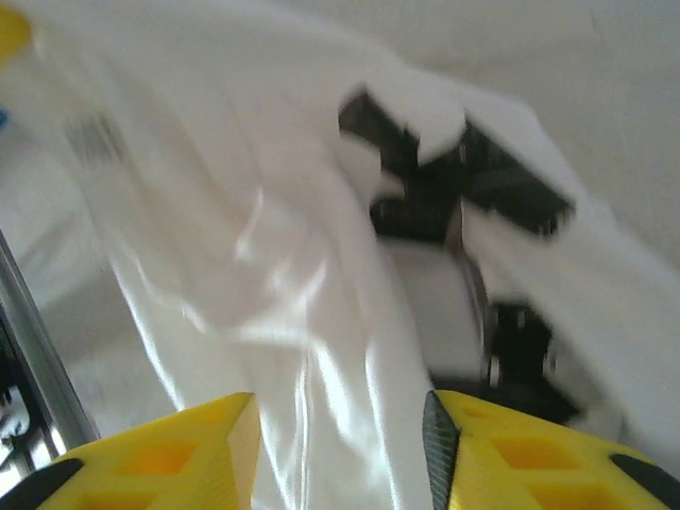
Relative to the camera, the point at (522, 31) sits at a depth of 25.6 cm.
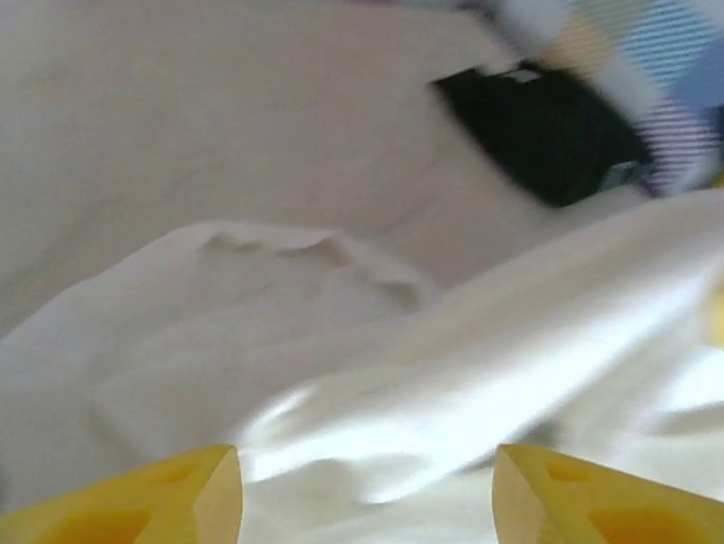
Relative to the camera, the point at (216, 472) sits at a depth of 8.1 cm.
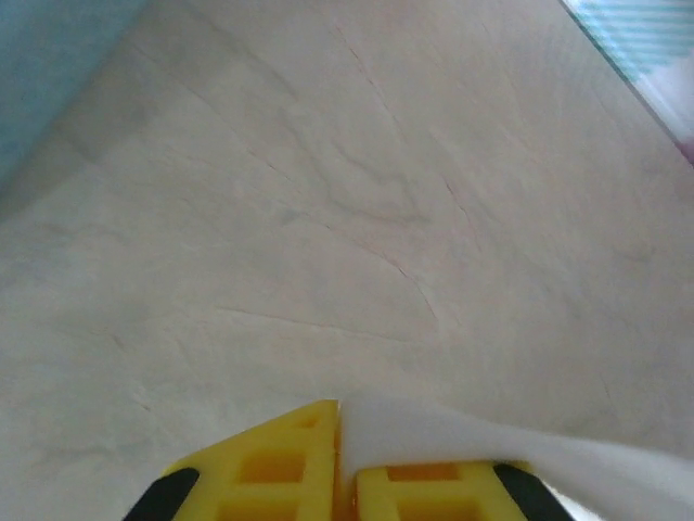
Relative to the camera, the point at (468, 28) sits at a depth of 27.7 cm.
